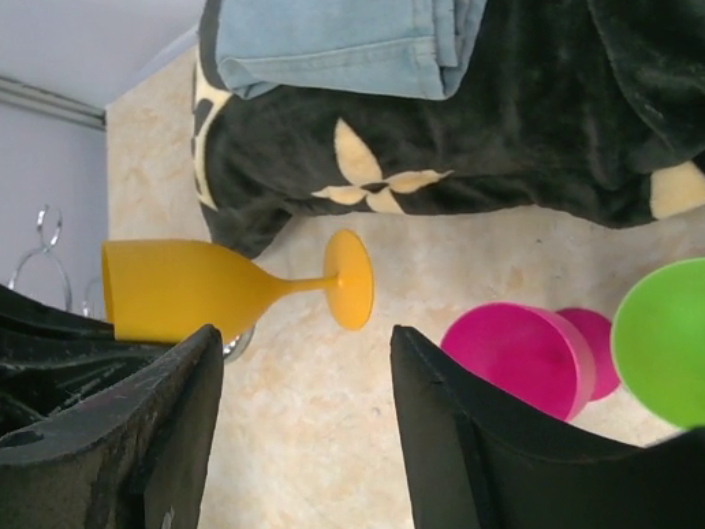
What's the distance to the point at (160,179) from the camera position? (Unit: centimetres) Around 81 centimetres
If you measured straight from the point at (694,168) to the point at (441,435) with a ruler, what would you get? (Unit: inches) Around 12 inches
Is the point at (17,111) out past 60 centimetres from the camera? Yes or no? Yes
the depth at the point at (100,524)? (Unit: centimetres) Around 6 centimetres
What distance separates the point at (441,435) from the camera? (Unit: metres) Around 0.09 metres
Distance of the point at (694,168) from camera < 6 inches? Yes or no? No
